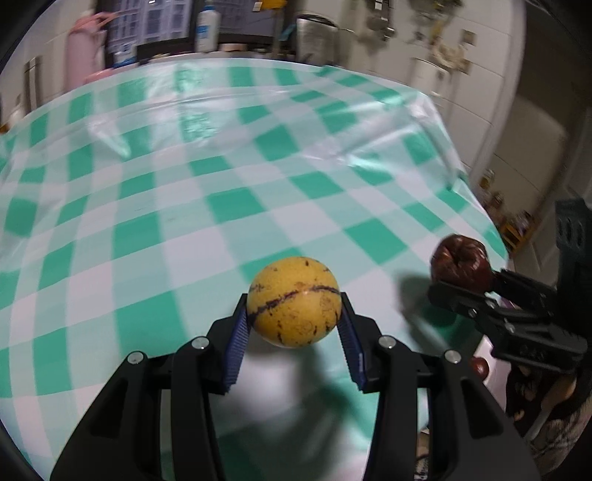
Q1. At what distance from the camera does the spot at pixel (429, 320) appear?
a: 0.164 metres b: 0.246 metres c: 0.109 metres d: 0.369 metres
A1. a

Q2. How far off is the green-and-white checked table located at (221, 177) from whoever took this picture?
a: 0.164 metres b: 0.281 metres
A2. b

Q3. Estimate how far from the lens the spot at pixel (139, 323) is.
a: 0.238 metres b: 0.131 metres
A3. b

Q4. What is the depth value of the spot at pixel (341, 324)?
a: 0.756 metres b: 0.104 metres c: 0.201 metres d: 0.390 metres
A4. b

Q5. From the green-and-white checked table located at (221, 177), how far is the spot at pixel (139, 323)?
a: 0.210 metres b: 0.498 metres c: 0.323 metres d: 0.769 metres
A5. a

